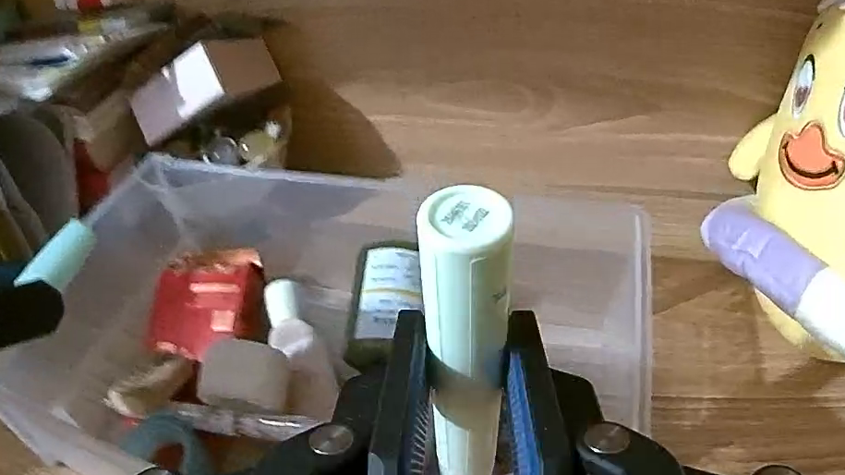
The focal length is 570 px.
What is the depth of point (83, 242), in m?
0.174
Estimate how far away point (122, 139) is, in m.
0.324
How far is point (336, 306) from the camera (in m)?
0.293
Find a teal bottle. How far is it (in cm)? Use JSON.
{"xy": [56, 256], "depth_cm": 16.4}
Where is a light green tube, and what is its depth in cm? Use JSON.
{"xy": [464, 298], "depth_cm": 9.4}
